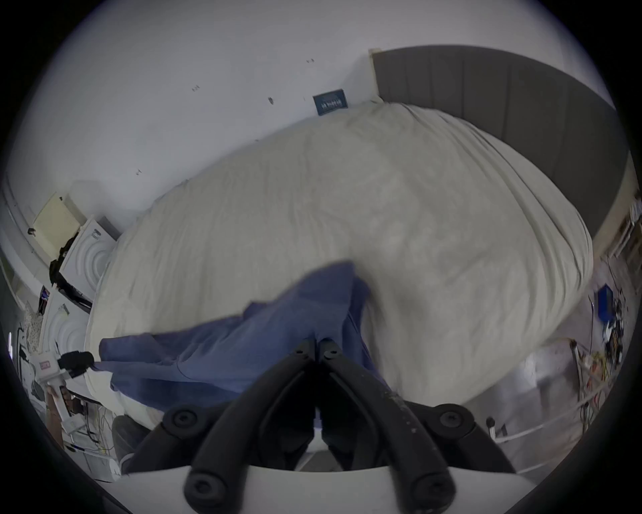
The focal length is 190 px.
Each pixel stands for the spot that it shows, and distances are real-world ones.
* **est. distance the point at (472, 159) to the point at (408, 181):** 182 millimeters
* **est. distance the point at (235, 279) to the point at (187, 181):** 943 millimeters
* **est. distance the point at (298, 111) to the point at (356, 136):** 628 millimeters
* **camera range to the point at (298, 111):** 852 millimeters
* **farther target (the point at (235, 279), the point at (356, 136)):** the point at (356, 136)
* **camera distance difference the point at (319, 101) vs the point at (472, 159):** 532 millimeters
